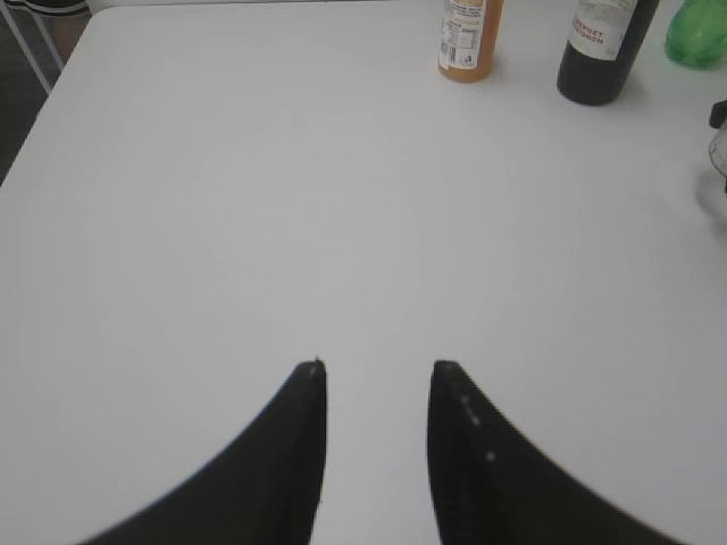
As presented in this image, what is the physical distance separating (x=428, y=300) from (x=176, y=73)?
347 mm

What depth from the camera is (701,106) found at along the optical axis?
520mm

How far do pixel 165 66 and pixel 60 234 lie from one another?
0.22m

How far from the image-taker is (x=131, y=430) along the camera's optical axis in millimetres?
328

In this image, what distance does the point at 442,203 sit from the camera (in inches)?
17.38

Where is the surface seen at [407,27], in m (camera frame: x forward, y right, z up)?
(0.606, 0.043, 0.248)

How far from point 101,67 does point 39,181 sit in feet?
0.51

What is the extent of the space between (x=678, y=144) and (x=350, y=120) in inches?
11.27

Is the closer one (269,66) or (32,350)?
(32,350)

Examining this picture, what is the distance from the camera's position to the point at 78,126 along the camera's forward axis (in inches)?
19.27

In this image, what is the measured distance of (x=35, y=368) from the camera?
350 millimetres

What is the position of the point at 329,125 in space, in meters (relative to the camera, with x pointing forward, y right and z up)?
(0.504, -0.034, 0.119)

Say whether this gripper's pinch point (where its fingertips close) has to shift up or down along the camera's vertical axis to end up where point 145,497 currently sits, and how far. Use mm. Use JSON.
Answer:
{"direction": "down", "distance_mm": 99}

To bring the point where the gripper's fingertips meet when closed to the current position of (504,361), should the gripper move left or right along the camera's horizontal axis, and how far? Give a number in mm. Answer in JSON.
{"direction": "right", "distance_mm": 85}

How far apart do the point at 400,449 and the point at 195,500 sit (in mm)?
269

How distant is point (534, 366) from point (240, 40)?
1.460ft

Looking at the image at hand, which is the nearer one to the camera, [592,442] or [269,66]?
[592,442]

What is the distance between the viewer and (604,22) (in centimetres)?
44.9

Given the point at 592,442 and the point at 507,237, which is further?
the point at 507,237

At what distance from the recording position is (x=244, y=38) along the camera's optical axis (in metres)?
0.59

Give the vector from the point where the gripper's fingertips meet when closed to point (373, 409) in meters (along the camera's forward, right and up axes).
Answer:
(0.217, 0.001, -0.060)

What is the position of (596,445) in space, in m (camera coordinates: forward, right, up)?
(0.322, 0.132, -0.108)

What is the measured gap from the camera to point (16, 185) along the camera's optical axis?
17.44 inches

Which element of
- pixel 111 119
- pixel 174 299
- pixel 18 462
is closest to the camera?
pixel 18 462

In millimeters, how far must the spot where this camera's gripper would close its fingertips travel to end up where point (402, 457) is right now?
217

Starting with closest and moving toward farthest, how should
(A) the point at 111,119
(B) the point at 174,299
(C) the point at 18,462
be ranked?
(C) the point at 18,462, (B) the point at 174,299, (A) the point at 111,119

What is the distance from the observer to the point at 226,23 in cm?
60.3
